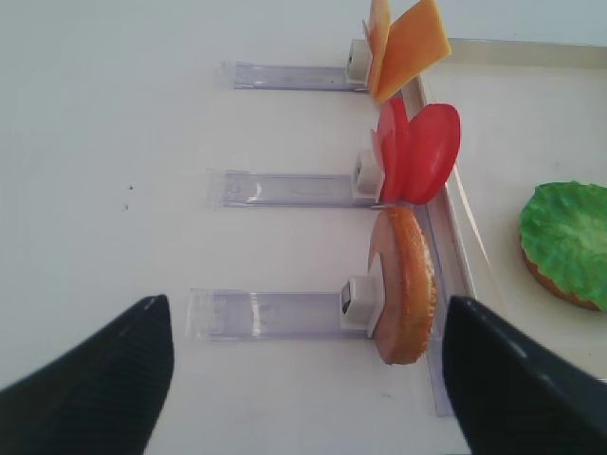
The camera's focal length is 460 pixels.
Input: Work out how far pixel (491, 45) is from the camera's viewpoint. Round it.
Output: 0.51 metres
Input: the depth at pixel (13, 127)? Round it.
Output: 0.42 metres
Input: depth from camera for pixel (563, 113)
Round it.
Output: 0.47 metres
